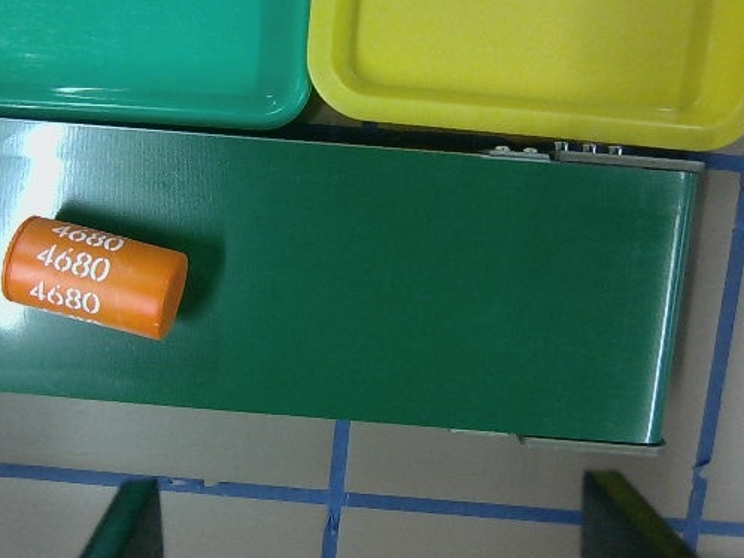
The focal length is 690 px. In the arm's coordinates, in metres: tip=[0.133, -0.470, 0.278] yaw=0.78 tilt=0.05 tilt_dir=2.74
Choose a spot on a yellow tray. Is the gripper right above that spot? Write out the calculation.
Yellow tray: pixel (573, 11)
Going straight down, the gripper lands at: (348, 323)
Error right in the picture ≈ 0.140 m
Error up in the picture ≈ 0.178 m
Picture right, in the arm's axes = (cos(yaw), sin(yaw)) = (cos(0.78), sin(0.78)) = (0.711, 0.703)
Picture up, in the arm's axes = (-sin(yaw), cos(yaw)) = (-0.703, 0.711)
Move = error right × picture right + error up × picture up = 0.140 × (0.711, 0.703) + 0.178 × (-0.703, 0.711) = (-0.026, 0.225) m
New position = tip + move = (0.133, -0.470) + (-0.026, 0.225) = (0.107, -0.245) m
Distance to move = √((-0.026)² + 0.225²) = 0.226 m
Lined up (within 0.02 m)? 0.226 ≥ 0.02, so no
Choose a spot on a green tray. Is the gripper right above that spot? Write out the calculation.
Green tray: pixel (136, 2)
Going straight down, the gripper lands at: (348, 323)
Error right in the picture ≈ -0.125 m
Error up in the picture ≈ 0.190 m
Picture right, in the arm's axes = (cos(yaw), sin(yaw)) = (cos(0.78), sin(0.78)) = (0.711, 0.703)
Picture up, in the arm's axes = (-sin(yaw), cos(yaw)) = (-0.703, 0.711)
Move = error right × picture right + error up × picture up = -0.125 × (0.711, 0.703) + 0.190 × (-0.703, 0.711) = (-0.222, 0.047) m
New position = tip + move = (0.133, -0.470) + (-0.222, 0.047) = (-0.089, -0.423) m
Distance to move = √((-0.222)² + 0.047²) = 0.227 m
Lined up (within 0.02 m)? 0.227 ≥ 0.02, so no
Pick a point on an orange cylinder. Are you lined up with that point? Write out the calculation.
Orange cylinder: pixel (72, 270)
Going straight down, the gripper lands at: (348, 323)
Error right in the picture ≈ -0.139 m
Error up in the picture ≈ 0.035 m
Picture right, in the arm's axes = (cos(yaw), sin(yaw)) = (cos(0.78), sin(0.78)) = (0.711, 0.703)
Picture up, in the arm's axes = (-sin(yaw), cos(yaw)) = (-0.703, 0.711)
Move = error right × picture right + error up × picture up = -0.139 × (0.711, 0.703) + 0.035 × (-0.703, 0.711) = (-0.123, -0.073) m
New position = tip + move = (0.133, -0.470) + (-0.123, -0.073) = (0.010, -0.543) m
Distance to move = √((-0.123)² + (-0.073)²) = 0.143 m
Lined up (within 0.02 m)? 0.143 ≥ 0.02, so no
